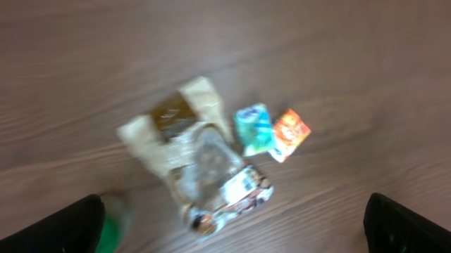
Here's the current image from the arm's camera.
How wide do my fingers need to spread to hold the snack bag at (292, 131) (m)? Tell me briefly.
That'd be about 0.052 m.

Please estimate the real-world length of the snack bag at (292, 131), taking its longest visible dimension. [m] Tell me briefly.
Estimated 0.078 m.

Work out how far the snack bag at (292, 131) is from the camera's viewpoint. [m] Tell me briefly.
That's 0.385 m.

